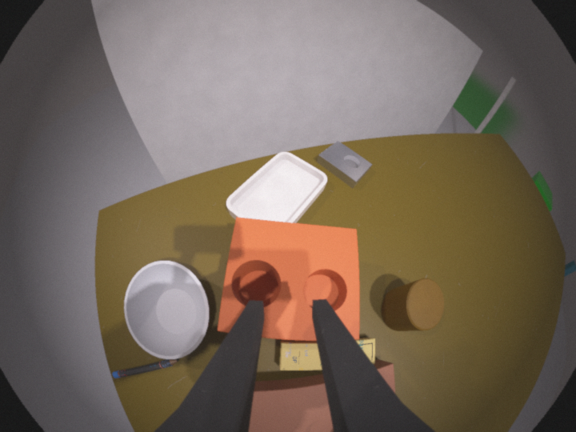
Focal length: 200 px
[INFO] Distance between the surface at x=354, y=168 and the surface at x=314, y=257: 0.17m
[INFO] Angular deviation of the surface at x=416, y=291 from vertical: 89 degrees
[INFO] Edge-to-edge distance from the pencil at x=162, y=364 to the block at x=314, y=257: 0.07m
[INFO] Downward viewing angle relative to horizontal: 61 degrees
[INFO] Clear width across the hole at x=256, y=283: 0.03m
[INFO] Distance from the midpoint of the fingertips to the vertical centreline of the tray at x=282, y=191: 0.13m
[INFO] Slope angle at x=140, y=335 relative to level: 69 degrees
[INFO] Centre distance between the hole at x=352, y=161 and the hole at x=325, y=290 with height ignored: 0.19m
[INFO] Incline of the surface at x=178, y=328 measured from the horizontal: 0 degrees
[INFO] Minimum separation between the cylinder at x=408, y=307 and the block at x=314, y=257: 0.06m
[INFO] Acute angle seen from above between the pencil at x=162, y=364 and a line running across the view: 28 degrees
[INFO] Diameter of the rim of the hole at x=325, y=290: 0.03m
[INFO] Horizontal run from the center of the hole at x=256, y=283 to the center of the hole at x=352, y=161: 0.21m
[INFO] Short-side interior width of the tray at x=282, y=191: 0.07m
